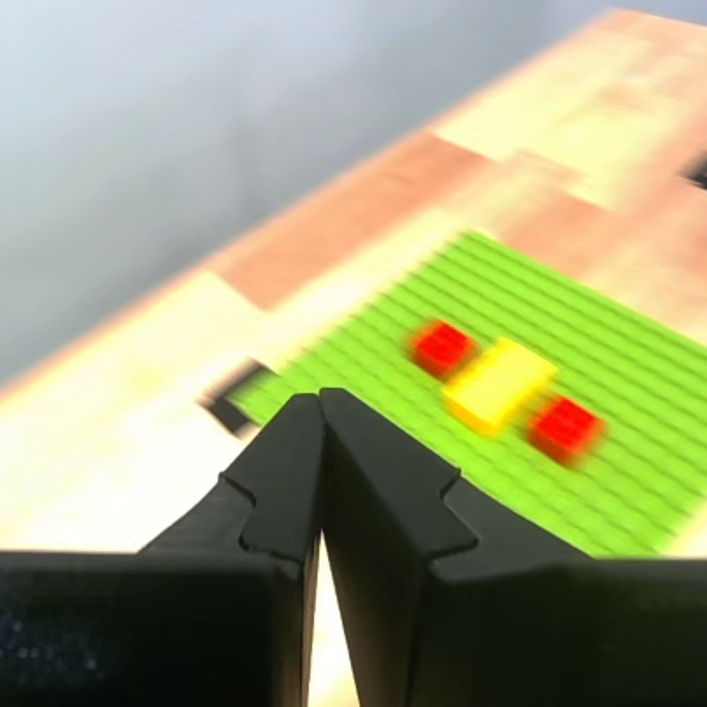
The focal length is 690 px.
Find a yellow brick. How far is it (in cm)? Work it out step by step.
Position in the image: (490, 392)
Edge pixels: (476, 362), (520, 406)
Apparent size = sqrt((520 - 476)**2 + (406 - 362)**2) = 62 px
Real size ~ 4.0 cm
Distance = focal length * real size / apparent size = 690 * 4.0 / 62 = 44.5 cm
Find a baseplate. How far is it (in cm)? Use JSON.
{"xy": [685, 409], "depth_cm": 42.5}
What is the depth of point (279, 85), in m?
1.252
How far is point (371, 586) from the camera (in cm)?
7.4
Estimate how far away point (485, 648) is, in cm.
4.8
